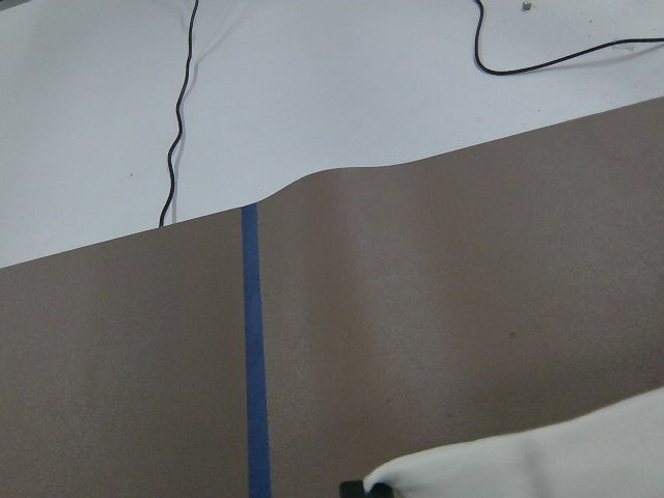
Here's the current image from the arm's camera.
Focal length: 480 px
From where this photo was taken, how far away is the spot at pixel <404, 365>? 21.9 cm from the camera.
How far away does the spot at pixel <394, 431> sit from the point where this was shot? The spot at pixel <394, 431> sits about 20.5 cm away.
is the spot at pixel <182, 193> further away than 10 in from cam Yes.
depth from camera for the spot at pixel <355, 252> 25.9 cm or so.
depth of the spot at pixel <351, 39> Close to 55.0 cm.
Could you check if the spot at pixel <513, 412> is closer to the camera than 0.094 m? No.
